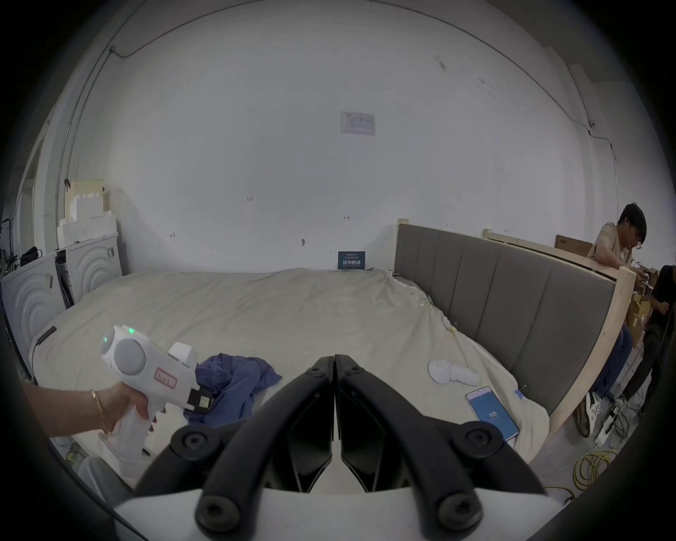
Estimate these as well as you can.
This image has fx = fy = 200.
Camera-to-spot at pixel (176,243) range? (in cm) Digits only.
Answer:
111.9
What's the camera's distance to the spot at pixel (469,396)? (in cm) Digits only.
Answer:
32.2
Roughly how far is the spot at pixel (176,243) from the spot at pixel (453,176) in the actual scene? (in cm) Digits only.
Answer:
205.6
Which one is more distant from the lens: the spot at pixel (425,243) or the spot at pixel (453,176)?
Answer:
spot at pixel (453,176)
